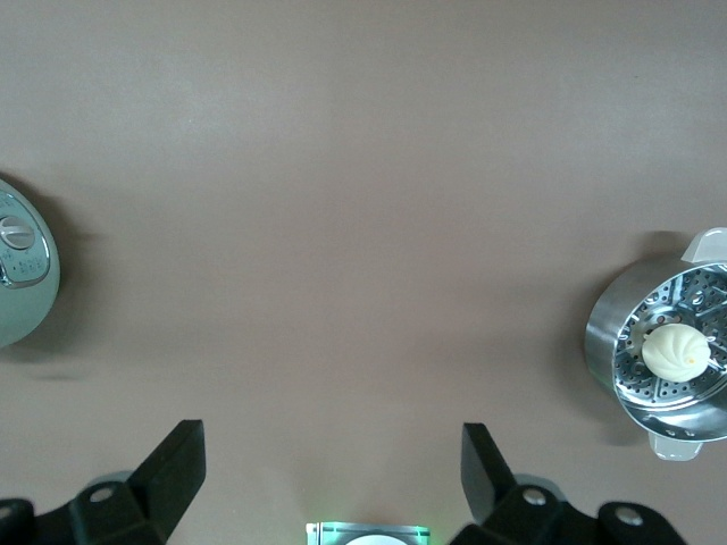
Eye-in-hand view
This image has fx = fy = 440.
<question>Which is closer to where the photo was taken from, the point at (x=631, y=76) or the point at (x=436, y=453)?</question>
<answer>point at (x=631, y=76)</answer>
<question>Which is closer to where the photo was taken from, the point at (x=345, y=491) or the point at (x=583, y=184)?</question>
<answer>point at (x=583, y=184)</answer>
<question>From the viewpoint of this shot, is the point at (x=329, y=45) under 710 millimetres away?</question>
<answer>Yes</answer>
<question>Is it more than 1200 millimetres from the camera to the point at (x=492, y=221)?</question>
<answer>No</answer>
